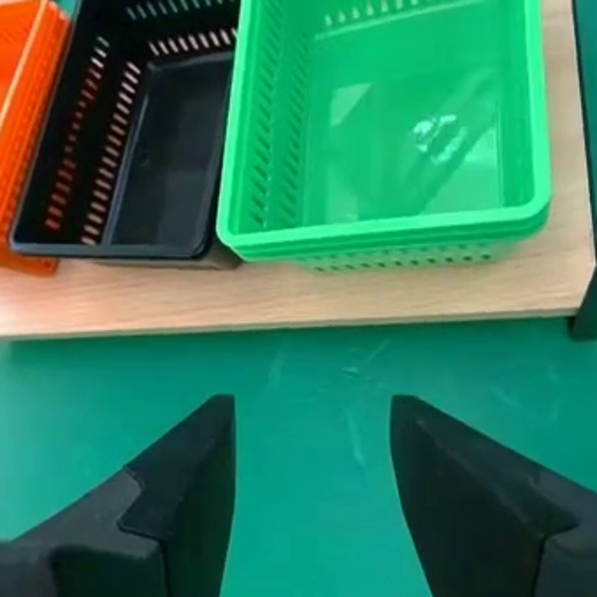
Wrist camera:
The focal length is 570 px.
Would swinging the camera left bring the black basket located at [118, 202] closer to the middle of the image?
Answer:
yes
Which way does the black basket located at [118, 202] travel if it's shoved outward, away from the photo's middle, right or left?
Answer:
left
